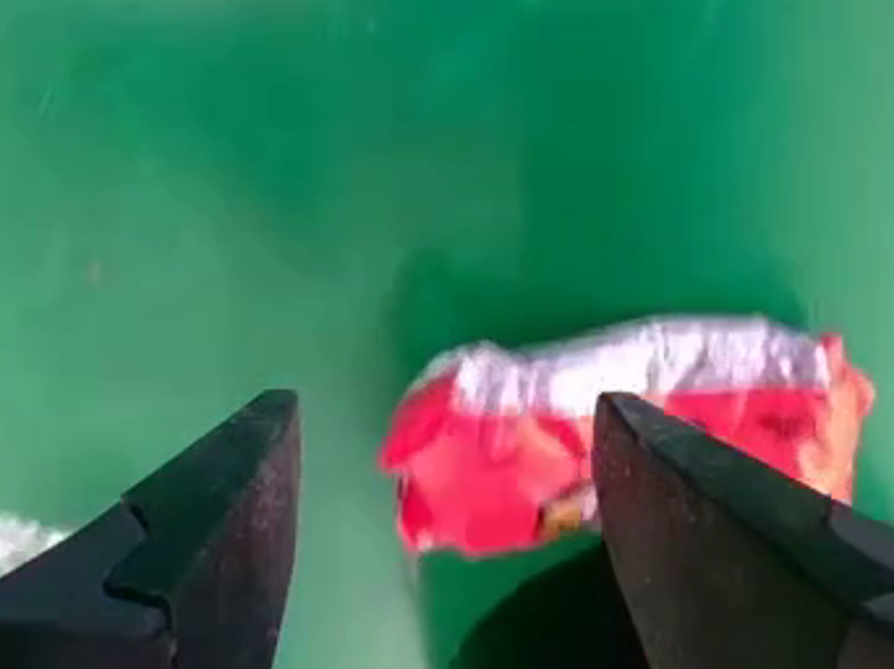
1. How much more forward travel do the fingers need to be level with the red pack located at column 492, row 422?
0.8 cm
